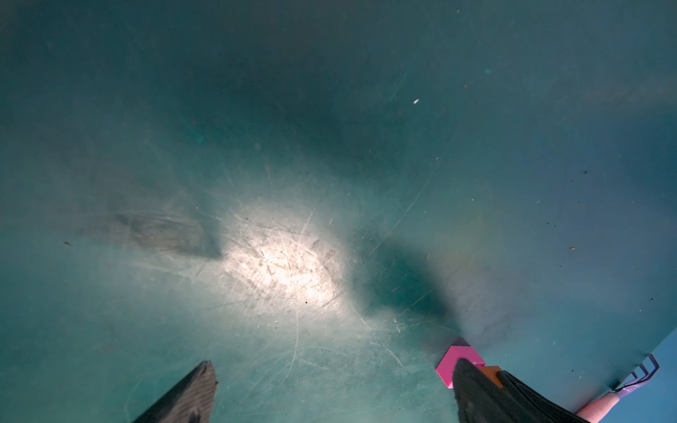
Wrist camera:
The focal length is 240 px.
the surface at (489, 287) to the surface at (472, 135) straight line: 5.3 in
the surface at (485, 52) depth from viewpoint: 4.8 in
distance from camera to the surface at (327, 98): 4.2 in
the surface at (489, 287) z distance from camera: 8.2 in
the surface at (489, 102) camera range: 5.2 in
